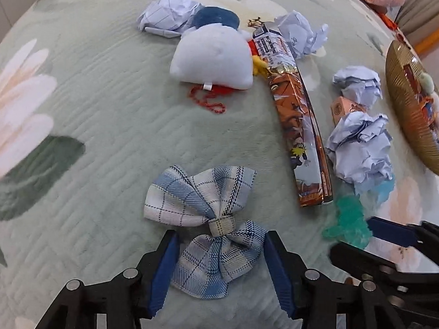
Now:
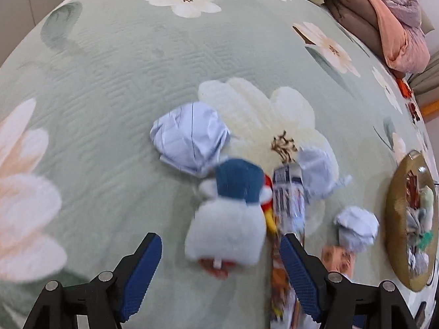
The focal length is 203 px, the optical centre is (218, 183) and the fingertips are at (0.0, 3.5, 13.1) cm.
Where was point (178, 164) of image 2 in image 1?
[161, 29]
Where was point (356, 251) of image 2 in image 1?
[366, 104]
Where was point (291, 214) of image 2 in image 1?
[277, 50]
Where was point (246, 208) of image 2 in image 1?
[223, 27]
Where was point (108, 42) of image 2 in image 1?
out of view
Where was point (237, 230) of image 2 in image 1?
[219, 40]
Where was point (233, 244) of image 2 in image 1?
[218, 52]
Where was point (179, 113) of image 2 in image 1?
out of view
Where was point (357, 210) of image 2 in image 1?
[352, 66]
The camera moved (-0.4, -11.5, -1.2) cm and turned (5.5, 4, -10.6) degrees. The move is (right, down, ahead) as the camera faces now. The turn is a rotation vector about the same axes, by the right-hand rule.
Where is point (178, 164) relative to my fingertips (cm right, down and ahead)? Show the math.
In image 1: (161, 29)
Lens distortion: too large to triangulate
Depth: about 15.7 cm
Right of the camera = (x - centre x) * depth / focal length = (178 - 218) * 15.7 / 203 = -3.1 cm
Down from the camera = (y - centre y) * depth / focal length = (164 - 183) * 15.7 / 203 = -1.5 cm
From the fingertips = (right, down, depth) - fingertips = (-3.1, -1.5, 15.7) - (0.0, 3.5, 13.1) = (-3.1, -5.0, 2.6) cm
Would closing now pinch that exact spot? no
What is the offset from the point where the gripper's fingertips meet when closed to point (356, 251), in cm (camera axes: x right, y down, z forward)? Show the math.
In image 1: (366, 104)
Lens distortion: too large to triangulate
Depth: about 18.3 cm
Right of the camera: about 15.7 cm
Down from the camera: about 7.7 cm
From the fingertips = (right, down, depth) - fingertips = (15.7, 7.7, 18.3) - (0.0, 3.5, 13.1) = (15.7, 4.2, 5.2) cm
Would closing now pinch that exact spot? no
